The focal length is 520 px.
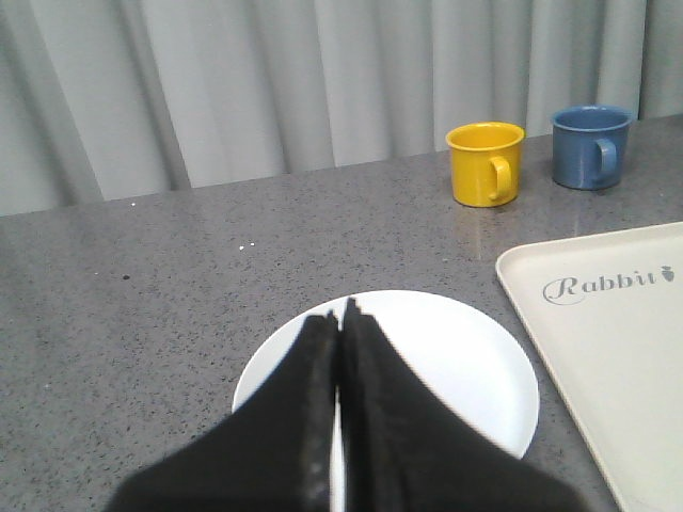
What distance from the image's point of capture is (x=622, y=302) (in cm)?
38.5

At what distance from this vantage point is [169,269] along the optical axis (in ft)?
1.753

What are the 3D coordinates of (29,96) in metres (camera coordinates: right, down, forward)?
(-0.397, -0.172, 0.670)

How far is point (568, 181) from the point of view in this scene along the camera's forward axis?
22.16 inches

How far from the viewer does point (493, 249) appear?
481mm

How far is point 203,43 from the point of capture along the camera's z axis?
63.6cm

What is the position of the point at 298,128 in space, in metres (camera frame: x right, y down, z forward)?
(-0.060, -0.140, 0.706)

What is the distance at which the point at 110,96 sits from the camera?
0.659 m

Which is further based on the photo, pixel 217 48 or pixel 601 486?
pixel 217 48

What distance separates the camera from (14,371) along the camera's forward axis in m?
0.424

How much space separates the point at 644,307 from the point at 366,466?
0.367 m

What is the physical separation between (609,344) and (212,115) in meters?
0.526

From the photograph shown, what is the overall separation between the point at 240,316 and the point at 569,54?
518 mm

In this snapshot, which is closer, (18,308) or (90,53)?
(18,308)

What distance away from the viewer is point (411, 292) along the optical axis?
0.403 m

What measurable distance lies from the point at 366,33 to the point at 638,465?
1.735 ft

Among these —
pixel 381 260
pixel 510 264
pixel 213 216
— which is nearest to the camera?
pixel 510 264

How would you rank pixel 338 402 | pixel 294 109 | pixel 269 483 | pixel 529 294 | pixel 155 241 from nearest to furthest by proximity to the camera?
1. pixel 269 483
2. pixel 338 402
3. pixel 529 294
4. pixel 155 241
5. pixel 294 109

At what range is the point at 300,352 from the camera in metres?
0.100

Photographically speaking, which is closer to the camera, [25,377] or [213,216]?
[25,377]

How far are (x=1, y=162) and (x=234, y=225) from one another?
339 mm

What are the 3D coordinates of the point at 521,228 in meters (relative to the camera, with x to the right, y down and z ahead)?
(0.172, -0.003, 0.504)

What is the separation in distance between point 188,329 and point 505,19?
0.523 metres
